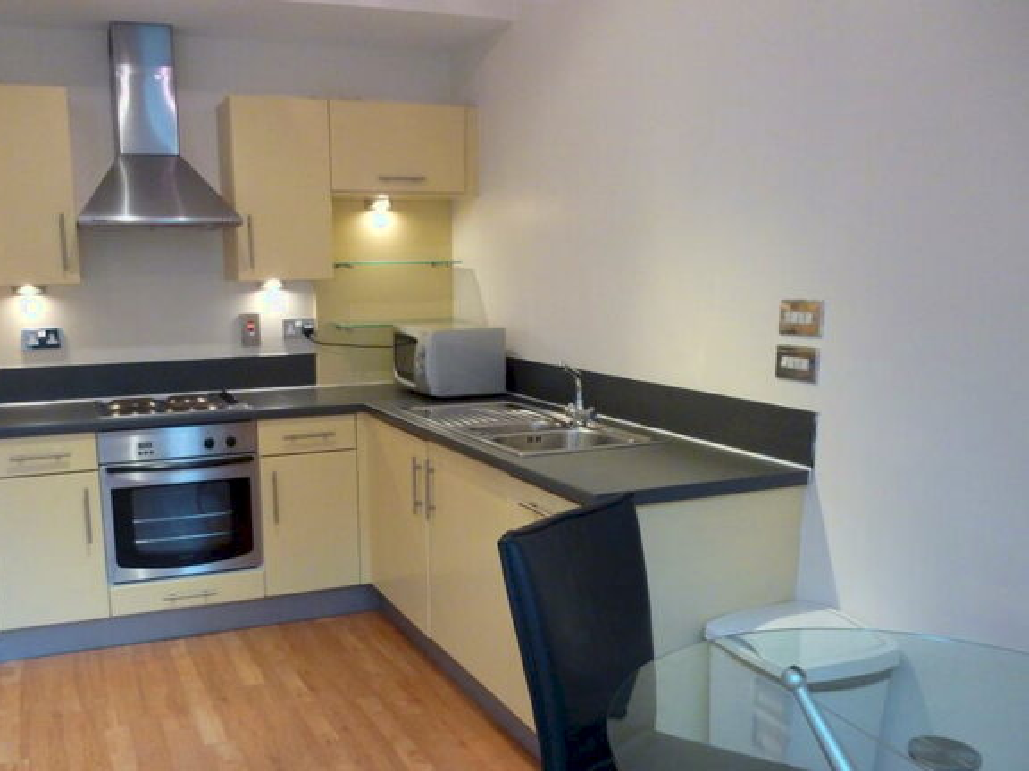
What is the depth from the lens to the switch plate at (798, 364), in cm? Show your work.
Opposite edges: (774, 364), (818, 364)
Real size across the line of sight ≈ 11.4 cm
Apparent size = 818 - 774 = 44 px
Focal length ≈ 900 px
Depth = focal length × real size / apparent size = 900 × 11.4 / 44 = 233.2 cm
